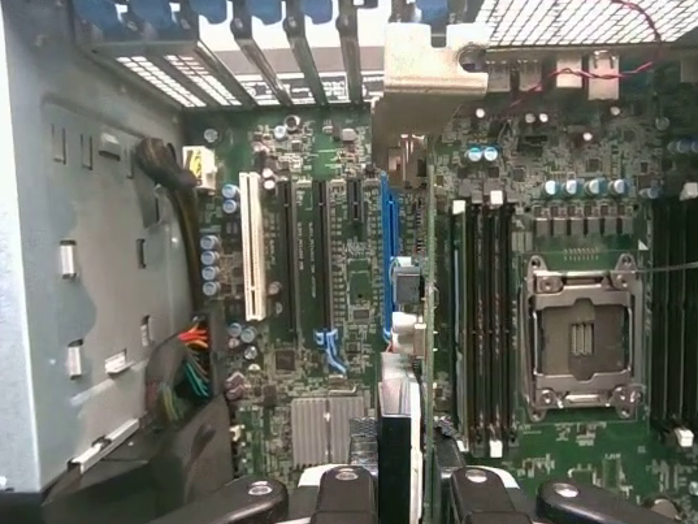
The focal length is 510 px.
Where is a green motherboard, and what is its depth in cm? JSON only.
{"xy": [566, 193], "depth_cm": 30.4}
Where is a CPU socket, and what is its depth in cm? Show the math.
Location: (582, 321)
Edges: (583, 271), (583, 407)
Size in the image = 407 - 271 = 136 px
Actual size: about 8.4 cm
Depth = focal length * actual size / size in the image = 510 * 8.4 / 136 = 31.5 cm
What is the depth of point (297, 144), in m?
0.30
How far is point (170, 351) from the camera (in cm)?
25.4
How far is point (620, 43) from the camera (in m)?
0.27
